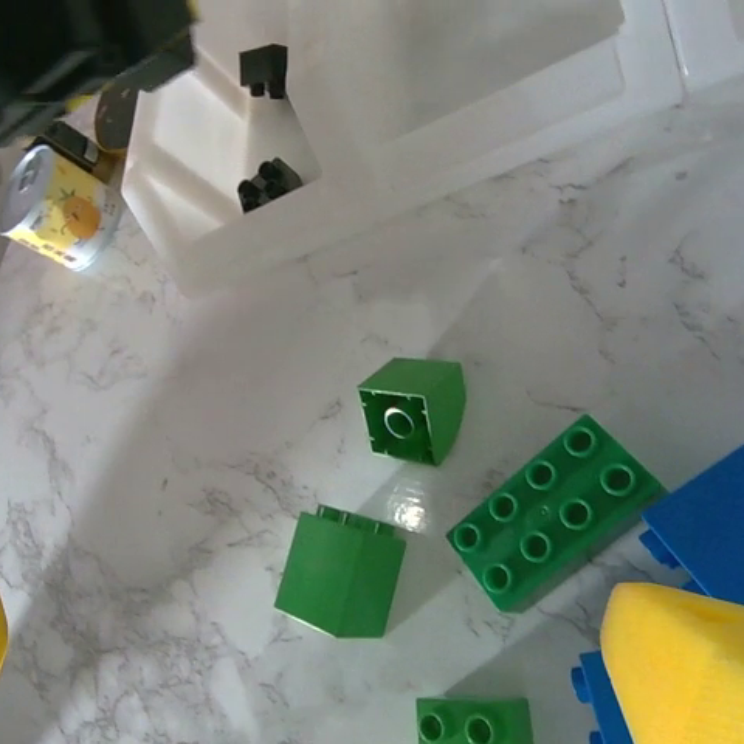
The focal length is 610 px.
Question: If I'm facing the camera, should I look to my left or right of the blue plastic brick @ x=726, y=527 to find the green brick @ x=564, y=507?
Answer: right

Question: When the wrist drifts left in the image from above the blue plastic brick @ x=726, y=527, is it going toward or away from the green brick @ x=564, y=507?
Answer: toward

